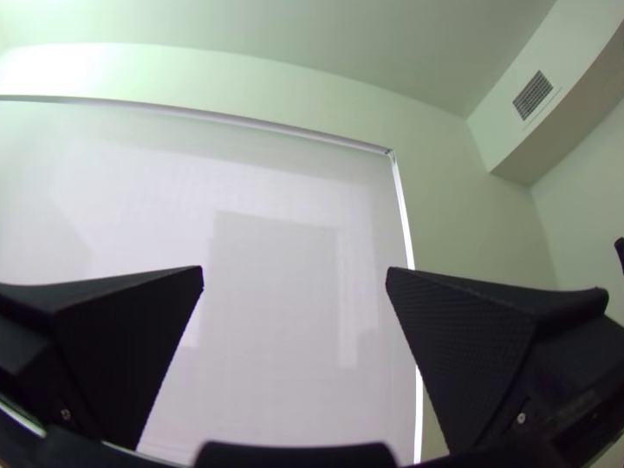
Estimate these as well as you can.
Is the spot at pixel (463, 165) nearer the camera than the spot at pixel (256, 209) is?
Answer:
no
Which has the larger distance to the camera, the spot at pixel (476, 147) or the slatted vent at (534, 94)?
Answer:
the spot at pixel (476, 147)
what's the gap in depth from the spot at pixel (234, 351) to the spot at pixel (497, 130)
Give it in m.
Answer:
0.533 metres
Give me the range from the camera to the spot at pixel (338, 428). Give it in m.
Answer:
0.629 metres
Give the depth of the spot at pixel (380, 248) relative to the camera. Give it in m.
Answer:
0.877 metres
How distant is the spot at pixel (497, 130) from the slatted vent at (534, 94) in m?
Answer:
0.278 metres
